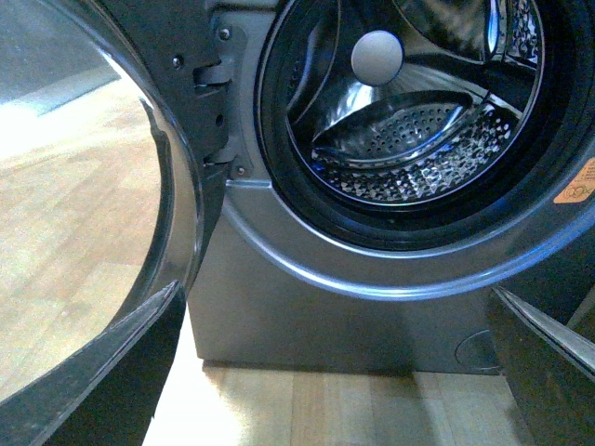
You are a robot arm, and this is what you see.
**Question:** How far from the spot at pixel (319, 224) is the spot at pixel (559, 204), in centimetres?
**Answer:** 29.7

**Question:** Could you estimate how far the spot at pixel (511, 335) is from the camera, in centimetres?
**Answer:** 8.8

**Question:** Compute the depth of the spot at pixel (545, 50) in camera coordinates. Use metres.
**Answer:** 0.407

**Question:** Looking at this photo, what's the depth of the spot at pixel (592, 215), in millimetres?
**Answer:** 447

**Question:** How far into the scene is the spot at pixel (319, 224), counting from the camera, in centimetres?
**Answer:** 50.2

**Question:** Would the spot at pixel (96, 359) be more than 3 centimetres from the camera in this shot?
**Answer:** Yes

